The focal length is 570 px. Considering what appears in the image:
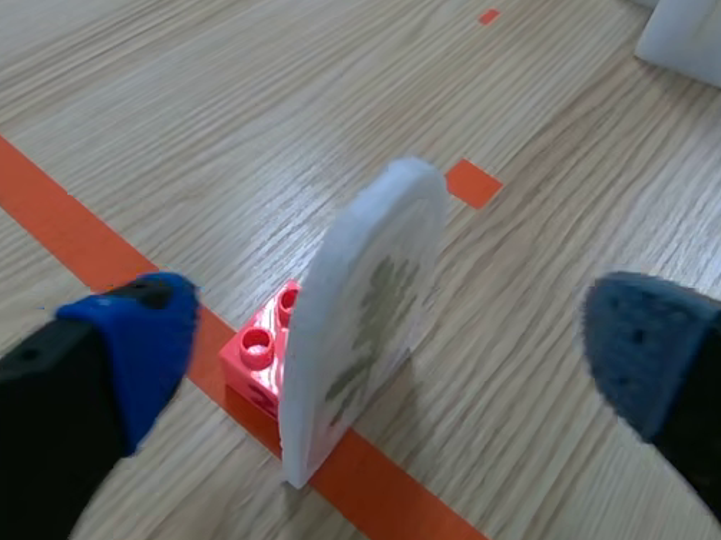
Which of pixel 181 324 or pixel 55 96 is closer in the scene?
pixel 181 324

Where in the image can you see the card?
(364,304)

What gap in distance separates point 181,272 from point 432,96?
0.437 ft

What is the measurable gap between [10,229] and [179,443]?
0.10m

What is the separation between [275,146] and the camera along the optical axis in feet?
0.74

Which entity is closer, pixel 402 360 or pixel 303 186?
pixel 402 360

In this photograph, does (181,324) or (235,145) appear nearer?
(181,324)

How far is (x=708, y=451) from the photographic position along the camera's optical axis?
0.290 feet

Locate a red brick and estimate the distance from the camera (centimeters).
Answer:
(257,350), 15.3 centimeters

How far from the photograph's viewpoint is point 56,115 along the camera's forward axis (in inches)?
8.92

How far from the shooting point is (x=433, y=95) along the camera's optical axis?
0.25 meters

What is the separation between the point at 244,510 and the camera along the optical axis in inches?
5.83

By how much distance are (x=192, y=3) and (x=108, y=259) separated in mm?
155

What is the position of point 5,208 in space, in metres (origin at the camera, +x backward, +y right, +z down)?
(-0.199, -0.128, -0.022)

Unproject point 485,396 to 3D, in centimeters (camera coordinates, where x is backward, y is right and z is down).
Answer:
(-17.1, 3.8, 3.8)

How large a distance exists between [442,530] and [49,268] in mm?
149

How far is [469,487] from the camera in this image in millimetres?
156

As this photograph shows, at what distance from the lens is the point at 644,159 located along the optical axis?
0.23 meters

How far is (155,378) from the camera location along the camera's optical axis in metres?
0.10
